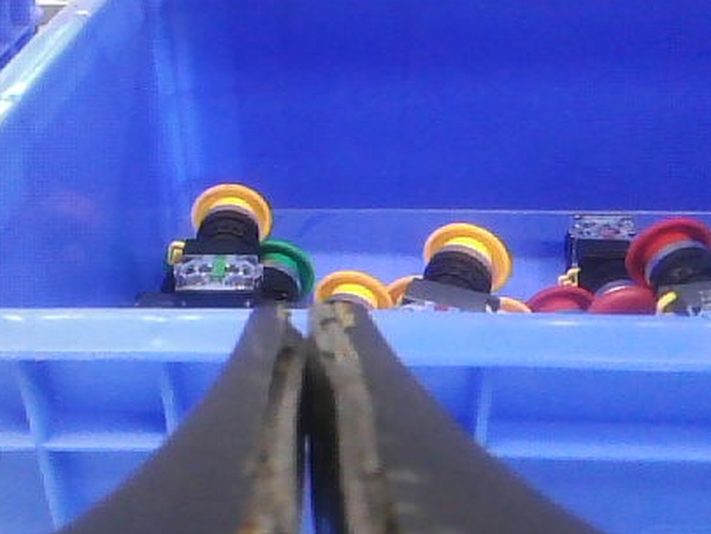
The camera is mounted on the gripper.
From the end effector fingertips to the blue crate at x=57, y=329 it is 3.0 inches.
